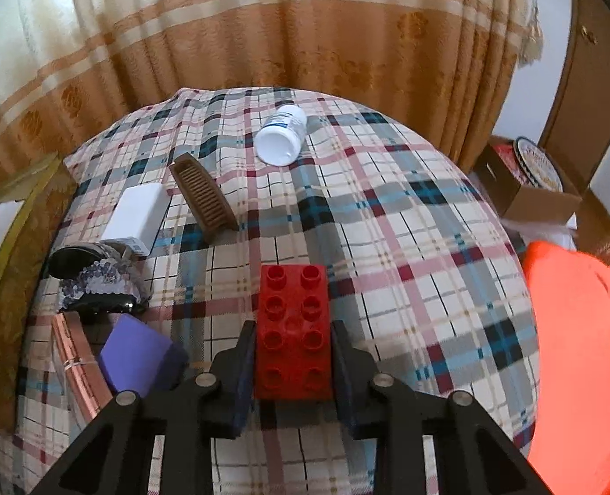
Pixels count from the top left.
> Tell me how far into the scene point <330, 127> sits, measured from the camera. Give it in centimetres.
22.2 centimetres
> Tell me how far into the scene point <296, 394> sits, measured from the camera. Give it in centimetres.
9.3 centimetres
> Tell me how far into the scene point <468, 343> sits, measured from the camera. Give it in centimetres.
10.8 centimetres
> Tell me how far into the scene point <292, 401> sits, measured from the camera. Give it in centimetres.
10.5 centimetres
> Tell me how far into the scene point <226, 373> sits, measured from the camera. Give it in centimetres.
7.9 centimetres
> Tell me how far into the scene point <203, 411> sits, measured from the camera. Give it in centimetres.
6.3 centimetres
